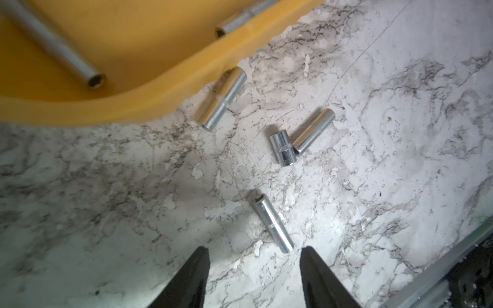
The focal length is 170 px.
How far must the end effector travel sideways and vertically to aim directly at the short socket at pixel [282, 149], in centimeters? 2.4 to the right, 3.4 up
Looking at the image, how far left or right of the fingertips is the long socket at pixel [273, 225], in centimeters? 1.6 to the right
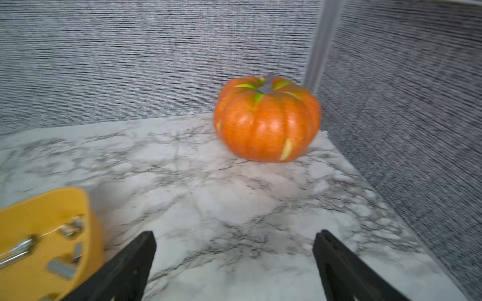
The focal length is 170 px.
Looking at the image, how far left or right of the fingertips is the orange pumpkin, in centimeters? 4.9 to the right
